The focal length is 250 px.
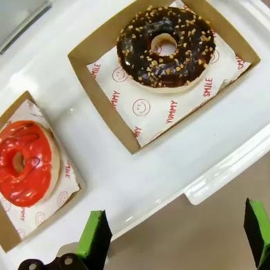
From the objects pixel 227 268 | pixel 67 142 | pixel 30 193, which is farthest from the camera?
pixel 67 142

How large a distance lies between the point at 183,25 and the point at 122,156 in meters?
0.141

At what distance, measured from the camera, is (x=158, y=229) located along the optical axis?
0.233 m

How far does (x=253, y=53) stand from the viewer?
19.9 cm

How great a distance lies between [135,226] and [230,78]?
166 mm

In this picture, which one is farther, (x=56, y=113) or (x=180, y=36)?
(x=56, y=113)

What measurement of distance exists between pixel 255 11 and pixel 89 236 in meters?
0.245

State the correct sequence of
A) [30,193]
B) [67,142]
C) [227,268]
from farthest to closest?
[67,142] → [30,193] → [227,268]

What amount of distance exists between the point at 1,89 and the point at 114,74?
0.171 m

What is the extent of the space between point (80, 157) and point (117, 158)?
43 millimetres

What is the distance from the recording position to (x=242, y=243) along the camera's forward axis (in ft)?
0.681

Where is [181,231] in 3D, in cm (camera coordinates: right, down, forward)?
(4.4, 9.4, 22.6)

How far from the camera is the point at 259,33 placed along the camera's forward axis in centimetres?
21.4

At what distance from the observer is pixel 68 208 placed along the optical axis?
0.258 meters

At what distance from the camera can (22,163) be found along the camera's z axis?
260 mm

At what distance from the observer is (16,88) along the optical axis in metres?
0.302

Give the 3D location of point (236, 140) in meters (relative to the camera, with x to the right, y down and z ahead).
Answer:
(0.093, 0.005, 0.218)

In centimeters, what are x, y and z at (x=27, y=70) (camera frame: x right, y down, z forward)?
(-14.1, -8.5, 30.1)

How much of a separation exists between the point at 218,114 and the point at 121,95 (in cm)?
9.9

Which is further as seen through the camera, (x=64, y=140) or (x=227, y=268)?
(x=64, y=140)

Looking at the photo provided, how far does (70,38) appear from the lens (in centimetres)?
28.8

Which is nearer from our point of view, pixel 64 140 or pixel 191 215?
pixel 191 215

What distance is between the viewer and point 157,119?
0.792 ft
